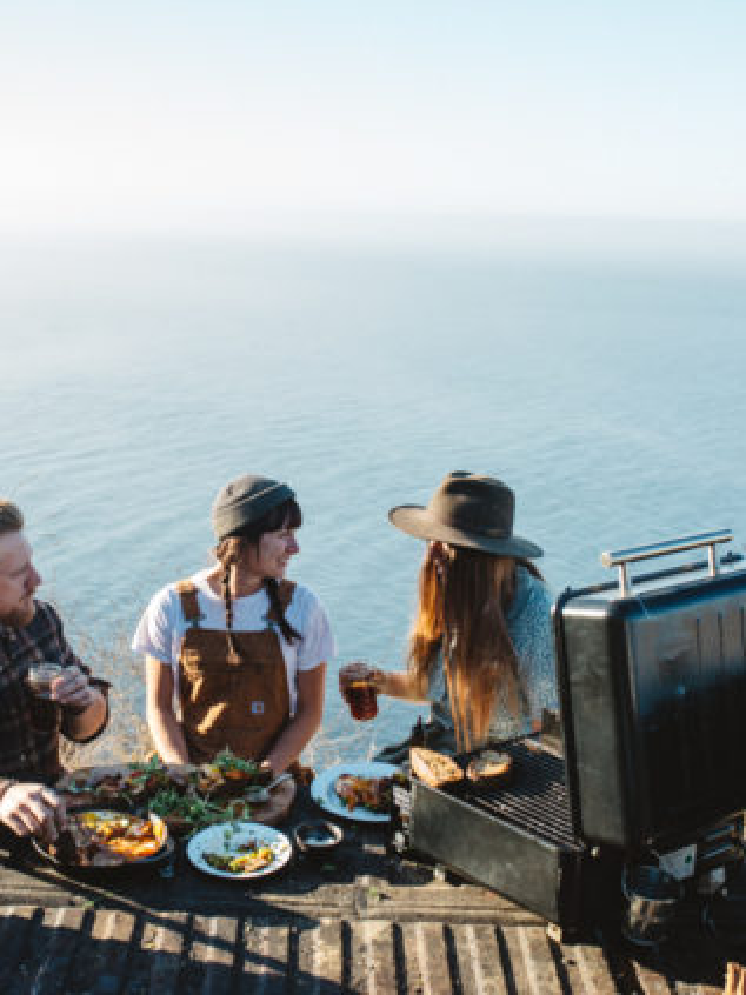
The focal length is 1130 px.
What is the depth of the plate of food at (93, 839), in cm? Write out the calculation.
Edge pixels: (31, 842), (172, 841)
Physical size: about 35.8 cm
Size in the image = sqrt((172 - 31)^2 + (842 - 841)^2) = 141 px
Depth = focal length * physical size / size in the image = 1130 * 35.8 / 141 = 286.9 cm
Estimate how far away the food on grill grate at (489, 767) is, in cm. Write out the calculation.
Edge pixels: (464, 767), (513, 767)
Physical size: about 12.0 cm
Size in the image = 513 - 464 = 49 px
Depth = focal length * physical size / size in the image = 1130 * 12.0 / 49 = 276.7 cm
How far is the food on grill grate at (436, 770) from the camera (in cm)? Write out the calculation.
Edge pixels: (408, 760), (464, 779)
Physical size: about 14.4 cm
Size in the image = sqrt((464 - 408)^2 + (779 - 760)^2) = 59 px
Depth = focal length * physical size / size in the image = 1130 * 14.4 / 59 = 275.8 cm
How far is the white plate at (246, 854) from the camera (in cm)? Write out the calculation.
Edge pixels: (185, 850), (294, 850)
Physical size: about 28.8 cm
Size in the image = 294 - 185 = 109 px
Depth = focal length * physical size / size in the image = 1130 * 28.8 / 109 = 298.6 cm
